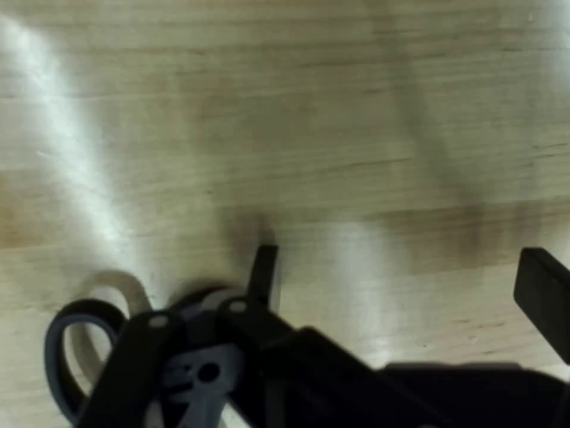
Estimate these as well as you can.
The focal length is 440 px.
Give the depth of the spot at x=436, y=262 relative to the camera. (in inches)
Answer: ~6 in
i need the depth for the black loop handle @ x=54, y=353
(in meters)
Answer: ~0.16 m
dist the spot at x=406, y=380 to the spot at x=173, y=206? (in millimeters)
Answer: ~96 mm
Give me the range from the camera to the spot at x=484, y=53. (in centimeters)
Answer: ~14 cm
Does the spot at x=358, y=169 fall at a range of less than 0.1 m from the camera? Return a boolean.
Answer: False
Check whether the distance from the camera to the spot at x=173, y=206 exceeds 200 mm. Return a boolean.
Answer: False
